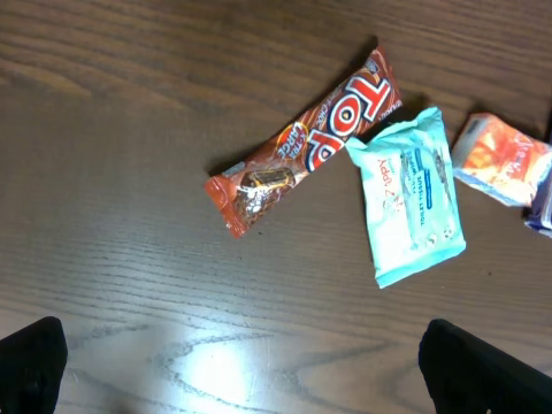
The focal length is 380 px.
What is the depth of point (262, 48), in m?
0.292
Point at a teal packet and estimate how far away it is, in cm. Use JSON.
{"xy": [403, 161], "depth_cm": 27.9}
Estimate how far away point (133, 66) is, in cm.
28.4
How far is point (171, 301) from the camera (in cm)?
31.3
